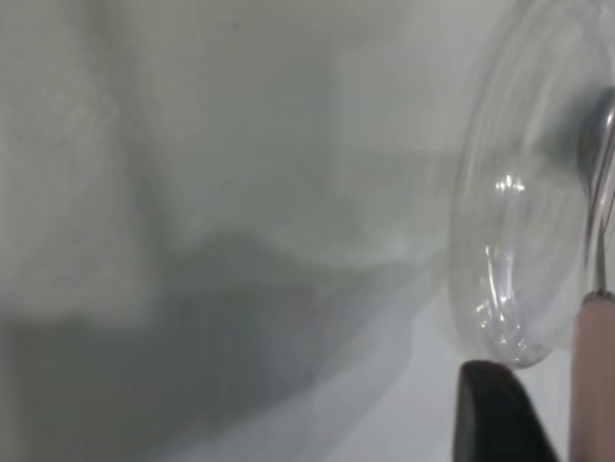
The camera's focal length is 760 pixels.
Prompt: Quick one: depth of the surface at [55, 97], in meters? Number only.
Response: 0.074

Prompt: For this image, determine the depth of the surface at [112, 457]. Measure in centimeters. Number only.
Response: 9.1

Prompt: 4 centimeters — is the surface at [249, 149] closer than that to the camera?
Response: no

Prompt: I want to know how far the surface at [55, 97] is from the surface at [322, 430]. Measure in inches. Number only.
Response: 3.1

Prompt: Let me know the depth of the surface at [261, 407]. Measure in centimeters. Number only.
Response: 11.4

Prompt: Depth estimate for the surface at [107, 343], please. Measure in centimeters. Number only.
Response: 8.6

